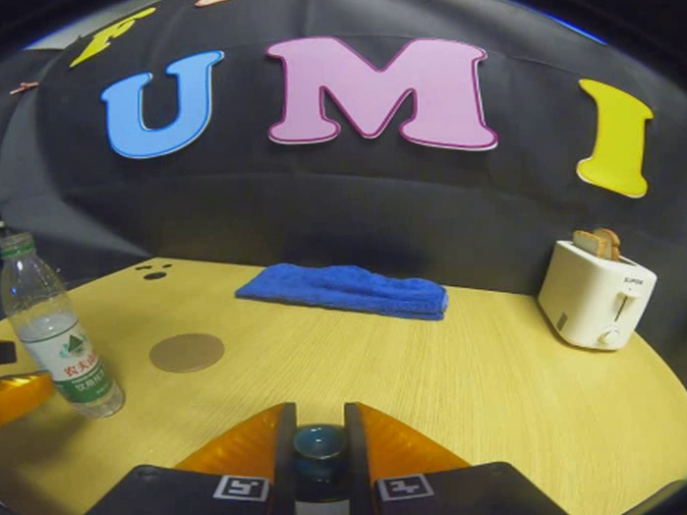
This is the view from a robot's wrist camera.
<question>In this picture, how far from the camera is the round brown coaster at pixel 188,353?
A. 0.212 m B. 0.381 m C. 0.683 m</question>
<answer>B.</answer>
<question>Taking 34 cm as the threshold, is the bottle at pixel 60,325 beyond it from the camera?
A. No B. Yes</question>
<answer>A.</answer>
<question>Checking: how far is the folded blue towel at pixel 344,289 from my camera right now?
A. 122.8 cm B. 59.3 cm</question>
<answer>B.</answer>
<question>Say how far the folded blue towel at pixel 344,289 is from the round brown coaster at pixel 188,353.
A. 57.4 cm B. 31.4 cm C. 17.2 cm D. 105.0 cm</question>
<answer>B.</answer>
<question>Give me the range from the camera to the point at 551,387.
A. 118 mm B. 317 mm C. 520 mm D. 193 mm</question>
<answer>B.</answer>
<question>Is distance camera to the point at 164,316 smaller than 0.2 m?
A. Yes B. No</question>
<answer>B.</answer>
